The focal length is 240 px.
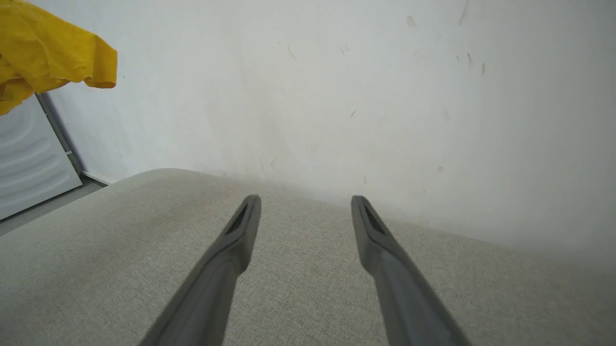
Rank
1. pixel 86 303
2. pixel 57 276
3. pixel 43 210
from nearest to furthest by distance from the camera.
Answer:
pixel 86 303, pixel 57 276, pixel 43 210

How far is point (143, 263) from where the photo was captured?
27.5 cm

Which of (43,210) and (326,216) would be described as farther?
(43,210)

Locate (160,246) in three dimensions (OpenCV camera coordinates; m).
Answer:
(-0.184, 0.096, 0.300)

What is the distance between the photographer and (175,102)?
2.202 ft

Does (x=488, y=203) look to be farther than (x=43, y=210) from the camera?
No

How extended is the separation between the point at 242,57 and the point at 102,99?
30.87 inches

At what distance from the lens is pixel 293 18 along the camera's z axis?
0.400 meters

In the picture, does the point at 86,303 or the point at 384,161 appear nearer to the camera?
the point at 86,303

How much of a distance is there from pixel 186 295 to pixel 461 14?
1.291 ft

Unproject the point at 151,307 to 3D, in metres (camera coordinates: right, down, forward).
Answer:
(-0.146, 0.129, 0.222)

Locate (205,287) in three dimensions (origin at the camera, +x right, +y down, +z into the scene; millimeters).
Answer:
(-28, 33, 67)

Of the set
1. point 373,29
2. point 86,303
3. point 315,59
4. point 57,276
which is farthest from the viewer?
point 315,59

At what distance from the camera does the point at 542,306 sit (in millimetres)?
204

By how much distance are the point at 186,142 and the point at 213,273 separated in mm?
751

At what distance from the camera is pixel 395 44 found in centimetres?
34.0

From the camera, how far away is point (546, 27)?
9.95 inches

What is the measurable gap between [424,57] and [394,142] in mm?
134

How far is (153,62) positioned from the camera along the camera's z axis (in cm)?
64.6

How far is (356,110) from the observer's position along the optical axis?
414 mm

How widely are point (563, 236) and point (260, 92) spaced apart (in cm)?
57.1

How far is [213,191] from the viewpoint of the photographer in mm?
449

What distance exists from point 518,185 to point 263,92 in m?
0.467
